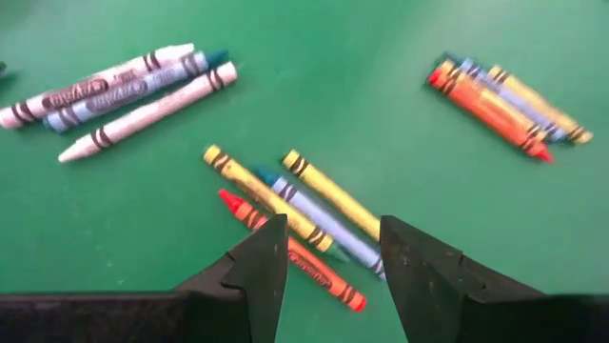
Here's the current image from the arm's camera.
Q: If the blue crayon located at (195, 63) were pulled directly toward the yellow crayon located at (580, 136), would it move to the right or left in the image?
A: right
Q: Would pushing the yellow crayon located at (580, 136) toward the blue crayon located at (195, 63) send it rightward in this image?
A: no
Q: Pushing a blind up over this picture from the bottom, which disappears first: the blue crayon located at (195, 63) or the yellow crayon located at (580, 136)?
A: the yellow crayon
